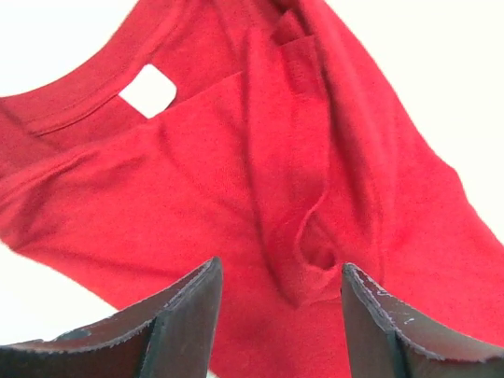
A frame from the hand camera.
Q1. relative to the red cloth seen at (287, 165), is the white tag left or right in the picture? Answer in JSON.
A1. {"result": "left"}

Q2. As the frame is displayed, does the white tag sit down or up from the red cloth seen at (287, 165)? Answer in JSON.
A2. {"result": "up"}

Q3. Would the gripper, opening to 50 mm, be too small for the white tag? Answer in JSON.
A3. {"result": false}

